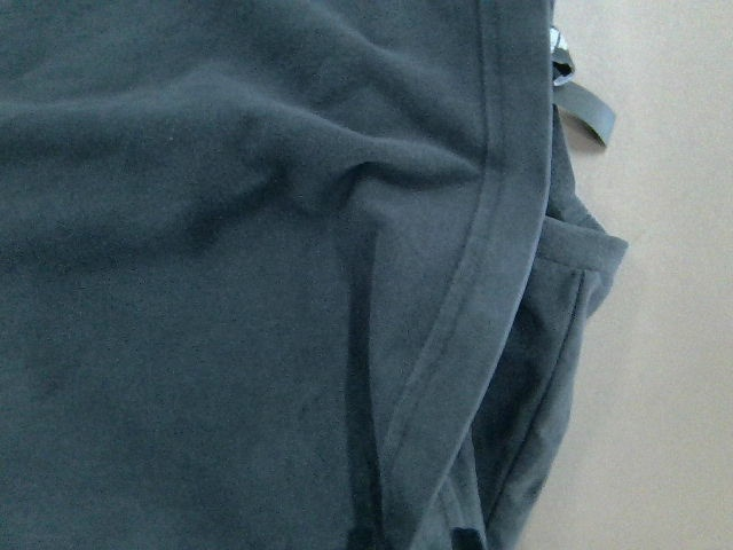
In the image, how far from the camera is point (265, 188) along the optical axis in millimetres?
178

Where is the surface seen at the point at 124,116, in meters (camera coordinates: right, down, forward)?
(-0.081, -0.052, 0.176)

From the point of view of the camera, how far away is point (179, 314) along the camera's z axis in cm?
17.7

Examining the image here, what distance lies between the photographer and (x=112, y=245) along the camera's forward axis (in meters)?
0.17

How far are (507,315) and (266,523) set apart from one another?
0.10 m

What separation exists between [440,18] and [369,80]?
0.114ft

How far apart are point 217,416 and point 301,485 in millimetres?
35

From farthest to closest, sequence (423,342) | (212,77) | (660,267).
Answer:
(660,267) → (212,77) → (423,342)

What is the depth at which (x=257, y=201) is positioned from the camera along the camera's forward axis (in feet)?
0.59

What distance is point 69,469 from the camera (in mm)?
167

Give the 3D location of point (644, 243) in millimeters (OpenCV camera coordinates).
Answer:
(108, -12, 207)

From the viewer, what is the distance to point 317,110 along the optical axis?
18.2 centimetres

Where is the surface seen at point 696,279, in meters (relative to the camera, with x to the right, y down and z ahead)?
(0.129, 0.002, 0.207)

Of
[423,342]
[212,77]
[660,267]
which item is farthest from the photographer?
[660,267]

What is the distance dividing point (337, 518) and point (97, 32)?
0.19 metres

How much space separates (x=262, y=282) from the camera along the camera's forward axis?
17.9cm

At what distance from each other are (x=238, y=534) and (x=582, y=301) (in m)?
0.14

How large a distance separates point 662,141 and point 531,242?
9.4cm

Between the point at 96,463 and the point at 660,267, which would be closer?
the point at 96,463

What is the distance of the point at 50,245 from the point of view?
173 mm

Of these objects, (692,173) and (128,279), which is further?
(692,173)

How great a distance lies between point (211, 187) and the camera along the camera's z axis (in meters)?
0.17

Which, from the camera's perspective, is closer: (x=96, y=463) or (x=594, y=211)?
(x=96, y=463)
